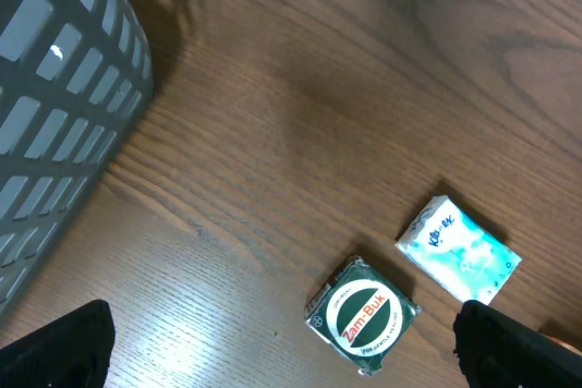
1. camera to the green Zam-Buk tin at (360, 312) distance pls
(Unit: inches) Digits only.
10
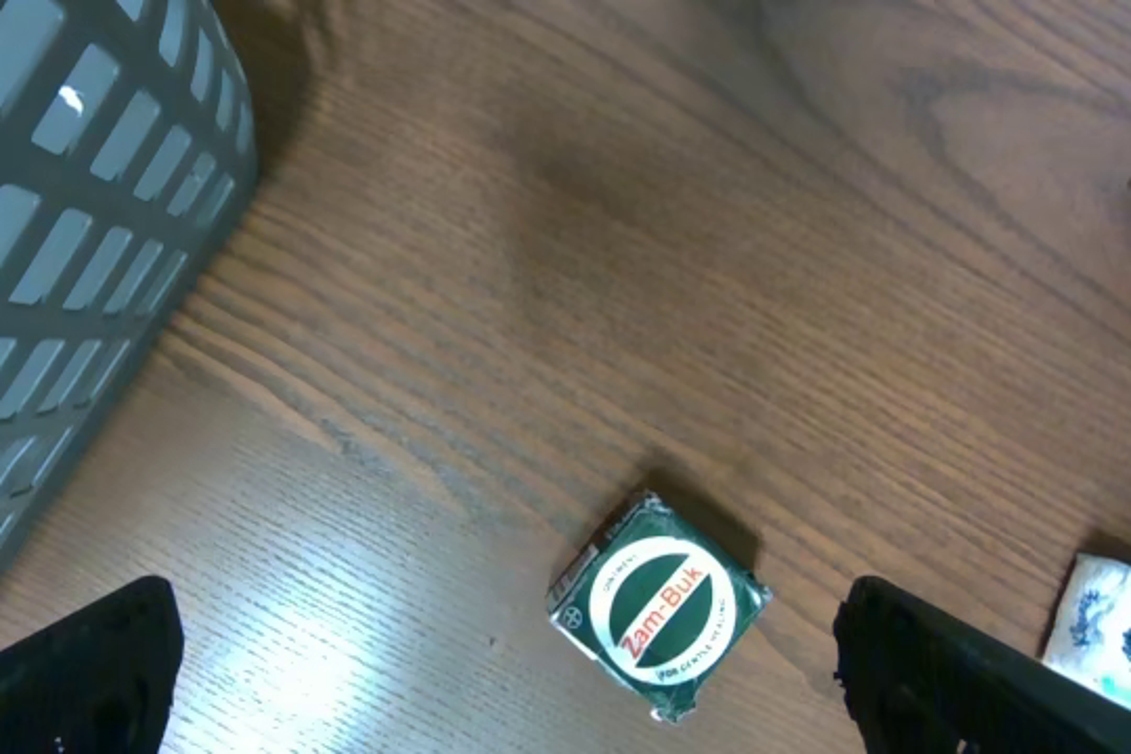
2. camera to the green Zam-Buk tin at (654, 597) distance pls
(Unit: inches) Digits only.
10
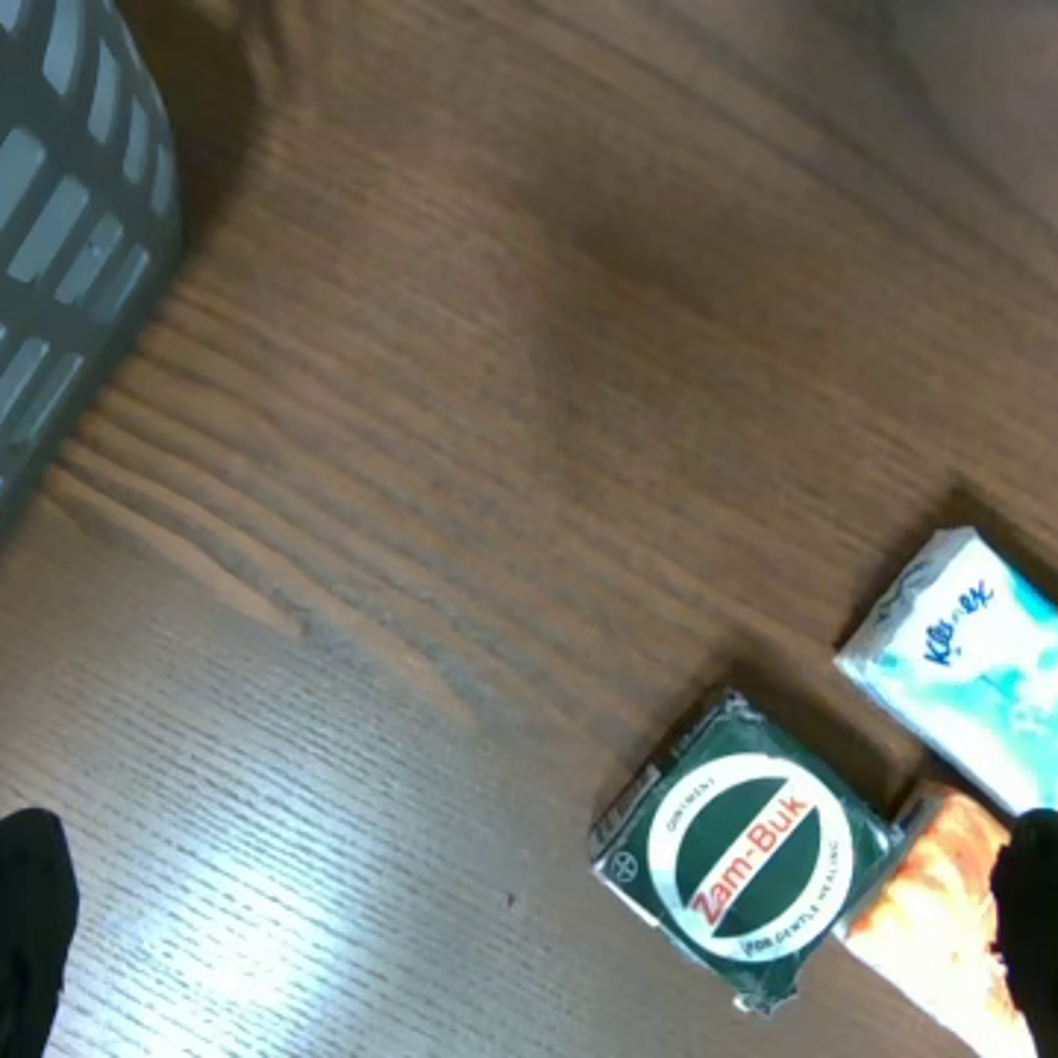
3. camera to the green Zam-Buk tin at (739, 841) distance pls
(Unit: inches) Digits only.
10
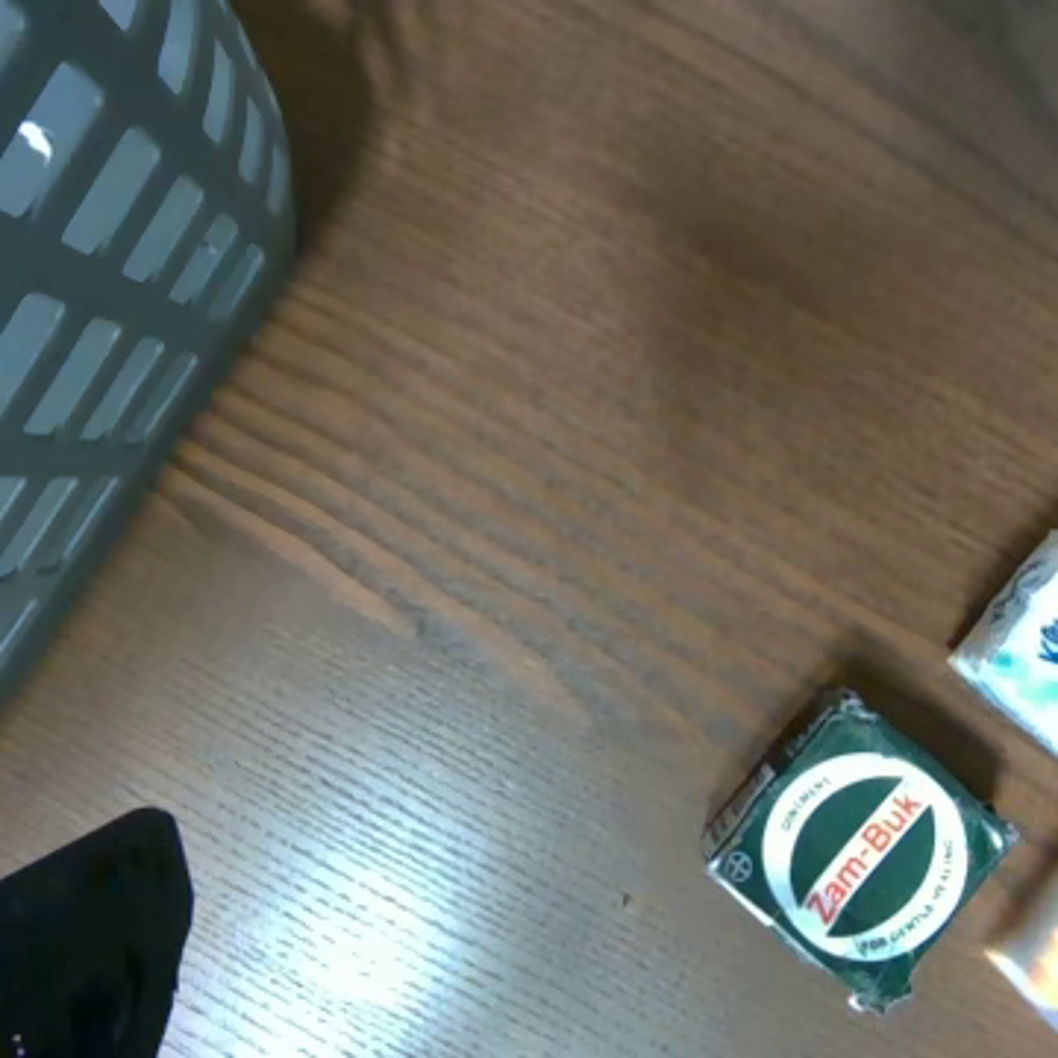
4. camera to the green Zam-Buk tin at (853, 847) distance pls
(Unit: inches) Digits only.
10
